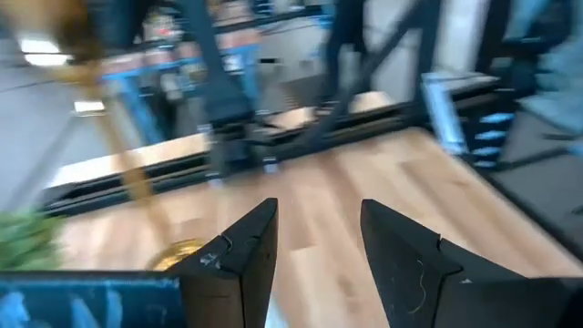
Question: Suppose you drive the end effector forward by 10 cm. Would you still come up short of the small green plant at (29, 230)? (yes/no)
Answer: yes

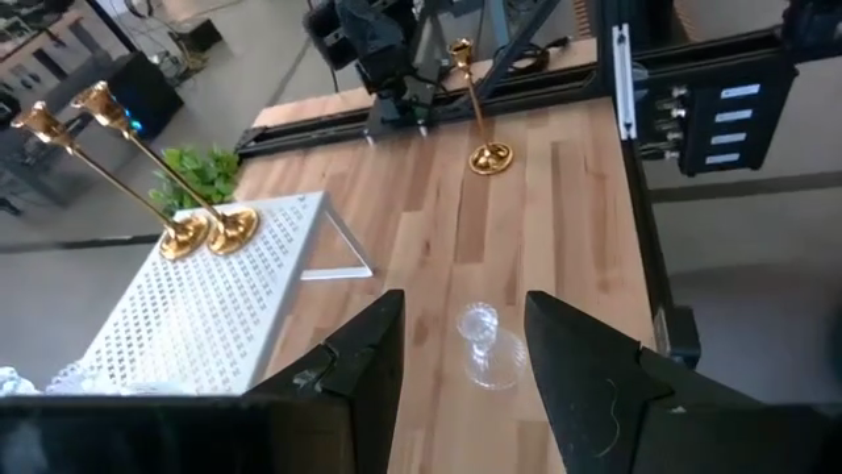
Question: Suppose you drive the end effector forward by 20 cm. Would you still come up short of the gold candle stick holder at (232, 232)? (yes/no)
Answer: yes

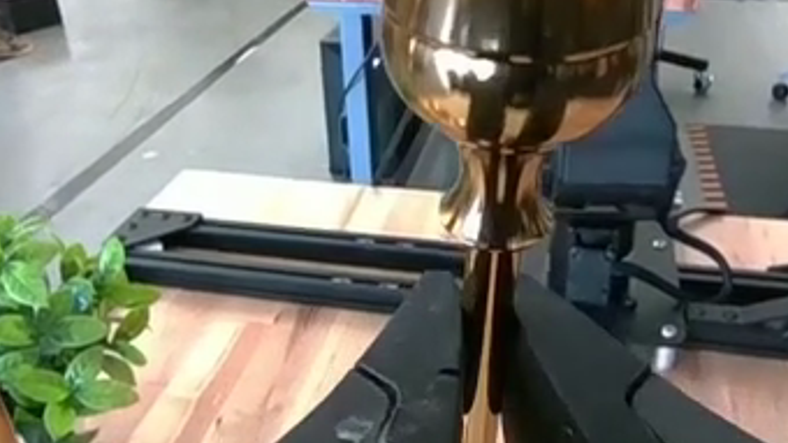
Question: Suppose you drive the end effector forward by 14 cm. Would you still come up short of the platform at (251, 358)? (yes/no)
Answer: yes

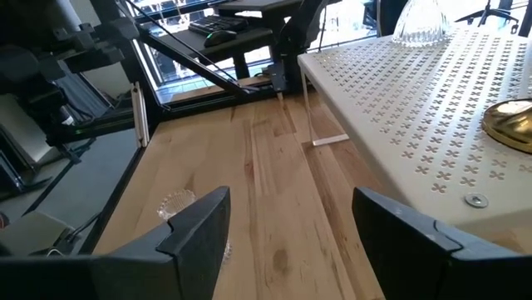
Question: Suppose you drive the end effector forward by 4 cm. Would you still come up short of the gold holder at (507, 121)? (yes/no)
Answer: yes

